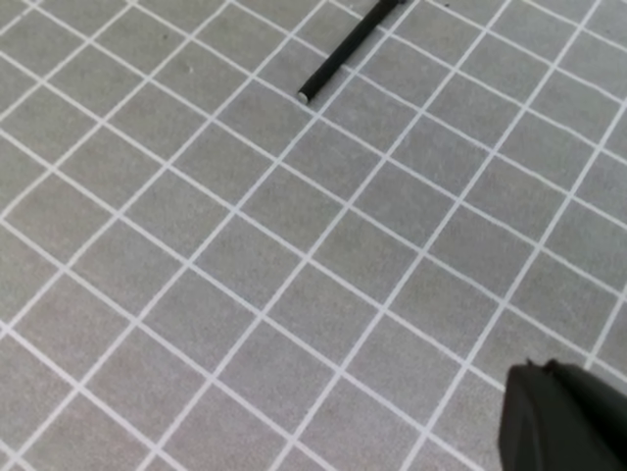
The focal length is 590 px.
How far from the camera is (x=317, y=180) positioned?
0.337 metres

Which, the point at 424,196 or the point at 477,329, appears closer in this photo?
the point at 477,329

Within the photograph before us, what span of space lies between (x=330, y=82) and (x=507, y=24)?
0.414ft

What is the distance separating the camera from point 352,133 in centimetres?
35.0

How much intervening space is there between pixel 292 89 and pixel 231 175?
0.228ft

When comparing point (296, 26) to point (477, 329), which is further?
point (296, 26)

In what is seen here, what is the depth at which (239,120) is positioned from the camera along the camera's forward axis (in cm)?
35.2

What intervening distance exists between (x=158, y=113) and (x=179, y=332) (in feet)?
0.442

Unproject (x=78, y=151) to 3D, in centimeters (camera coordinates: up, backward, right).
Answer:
(5.8, -34.0, -12.7)

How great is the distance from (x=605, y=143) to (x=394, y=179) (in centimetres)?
12.9

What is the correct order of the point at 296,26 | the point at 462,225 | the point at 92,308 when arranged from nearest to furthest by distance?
the point at 92,308 → the point at 462,225 → the point at 296,26

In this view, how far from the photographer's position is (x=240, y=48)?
1.224 ft

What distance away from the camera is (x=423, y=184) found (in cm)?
33.8

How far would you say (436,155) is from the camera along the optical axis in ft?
1.135

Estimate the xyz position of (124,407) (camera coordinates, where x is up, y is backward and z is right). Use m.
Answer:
(-0.073, -0.284, -0.084)

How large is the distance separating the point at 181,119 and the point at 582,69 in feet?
0.819

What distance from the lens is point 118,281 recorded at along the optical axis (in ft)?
1.014

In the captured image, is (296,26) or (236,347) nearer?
(236,347)

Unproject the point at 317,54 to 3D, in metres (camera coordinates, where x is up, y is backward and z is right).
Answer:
(0.124, -0.373, 0.009)

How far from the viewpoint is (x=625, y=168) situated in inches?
13.65

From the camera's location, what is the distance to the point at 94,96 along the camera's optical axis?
0.355m

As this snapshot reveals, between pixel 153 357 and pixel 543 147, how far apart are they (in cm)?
24.8

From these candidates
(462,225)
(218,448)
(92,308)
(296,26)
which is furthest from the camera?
(296,26)
